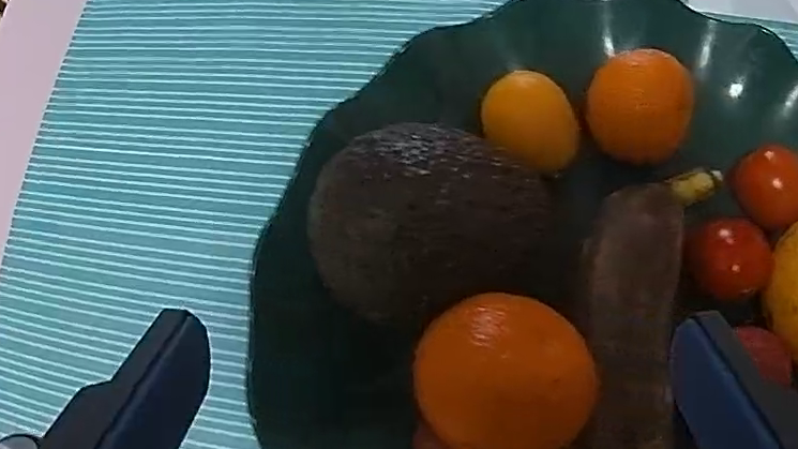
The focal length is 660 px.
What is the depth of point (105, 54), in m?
0.27
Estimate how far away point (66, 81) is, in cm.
26.4
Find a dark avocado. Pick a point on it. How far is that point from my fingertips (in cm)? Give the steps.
Where the fingertips would meet: pixel (431, 316), depth ~ 13.1 cm
Dark avocado: pixel (421, 219), depth ~ 16.9 cm
Ahead = object depth - fingertip depth = 16.9 - 13.1 = 3.8 cm
Right of the fingertips ~ -0.3 cm
Down from the fingertips ~ -1.6 cm
Distance = sqrt(ahead**2 + right**2 + down**2) = sqrt(3.8**2 + (-0.3)**2 + (-1.6)**2) = 4.1 cm
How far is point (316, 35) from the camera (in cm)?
26.8
